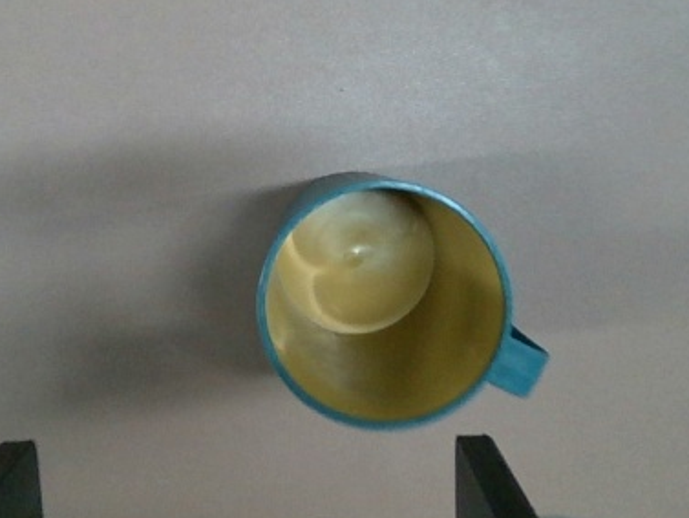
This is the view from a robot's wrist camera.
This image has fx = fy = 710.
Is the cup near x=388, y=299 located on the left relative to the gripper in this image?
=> no
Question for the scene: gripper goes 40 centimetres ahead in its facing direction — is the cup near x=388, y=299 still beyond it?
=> no
